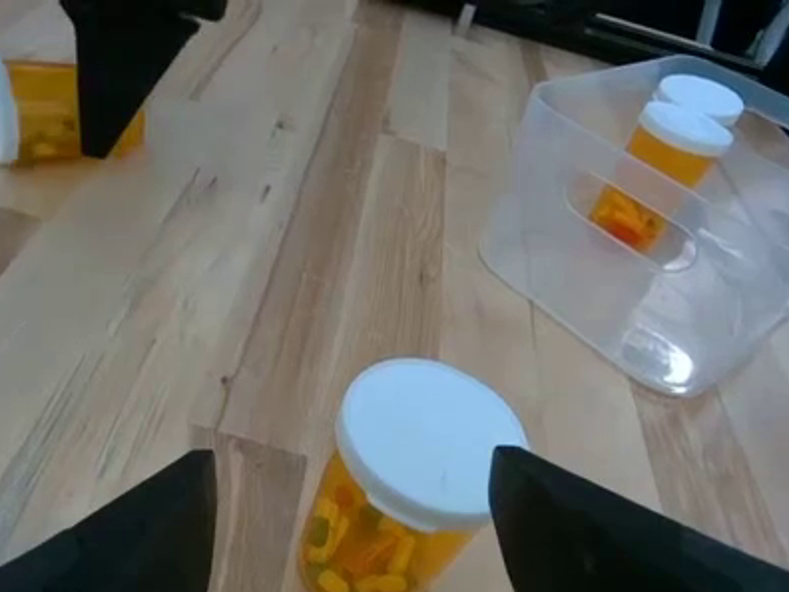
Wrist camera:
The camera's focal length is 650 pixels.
I need to center on the white cap at 423,419. Shift left or right?
Answer: Right.
pointing line of jaws within 1 cm of the pill bottle at 401,511
Answer: Nope.
In gripper-forward terms, how far away is the pill bottle at 401,511 from the tips?
Answer: 2.7 cm.
What's the z-distance of the white cap at 423,419 from the camera?
Answer: 15.6 cm.
